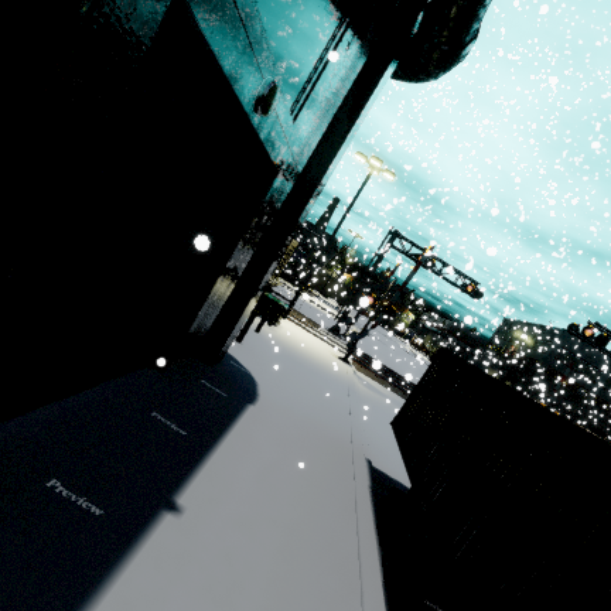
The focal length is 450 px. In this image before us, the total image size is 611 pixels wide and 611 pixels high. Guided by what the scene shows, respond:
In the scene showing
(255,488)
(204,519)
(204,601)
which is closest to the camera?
(204,601)

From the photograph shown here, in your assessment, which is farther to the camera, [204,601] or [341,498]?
[341,498]

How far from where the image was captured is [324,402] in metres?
13.8

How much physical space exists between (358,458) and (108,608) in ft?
24.8

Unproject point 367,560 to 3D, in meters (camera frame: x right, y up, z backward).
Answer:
(0.91, -3.80, -6.42)

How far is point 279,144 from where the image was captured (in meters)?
7.89

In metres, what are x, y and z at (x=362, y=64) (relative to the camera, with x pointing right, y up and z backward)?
(1.25, 5.18, -10.27)

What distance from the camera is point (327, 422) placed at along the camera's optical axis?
39.3 ft

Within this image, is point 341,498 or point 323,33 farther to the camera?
point 341,498

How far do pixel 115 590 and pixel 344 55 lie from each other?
8.76 meters

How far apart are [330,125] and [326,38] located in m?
2.88

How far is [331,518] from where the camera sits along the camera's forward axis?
712 cm

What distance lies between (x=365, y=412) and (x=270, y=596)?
12536 mm

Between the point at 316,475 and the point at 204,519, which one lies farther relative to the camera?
the point at 316,475

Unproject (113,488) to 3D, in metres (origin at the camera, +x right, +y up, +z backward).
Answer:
(-2.16, -2.08, -4.98)

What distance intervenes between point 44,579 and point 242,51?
5242mm

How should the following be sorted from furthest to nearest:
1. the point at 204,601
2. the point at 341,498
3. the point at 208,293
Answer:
the point at 208,293
the point at 341,498
the point at 204,601

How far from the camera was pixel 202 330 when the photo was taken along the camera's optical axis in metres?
10.2

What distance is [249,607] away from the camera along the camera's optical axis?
4.40 metres

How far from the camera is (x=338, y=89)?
31.3 ft

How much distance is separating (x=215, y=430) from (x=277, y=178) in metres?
4.90

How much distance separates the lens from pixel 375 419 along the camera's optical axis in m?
16.8

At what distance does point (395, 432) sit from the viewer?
10767 mm
